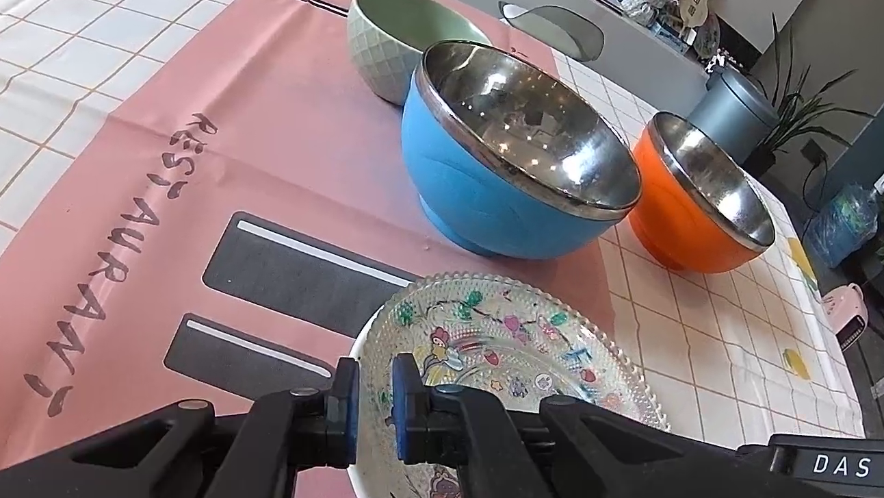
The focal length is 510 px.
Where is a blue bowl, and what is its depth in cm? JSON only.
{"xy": [517, 201], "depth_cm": 19.8}
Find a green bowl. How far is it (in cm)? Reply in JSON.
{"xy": [388, 13], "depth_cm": 32.3}
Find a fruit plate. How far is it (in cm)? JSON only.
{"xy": [483, 331], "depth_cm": 21.6}
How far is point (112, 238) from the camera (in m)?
0.190
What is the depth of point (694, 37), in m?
1.387
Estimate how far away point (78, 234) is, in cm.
18.5
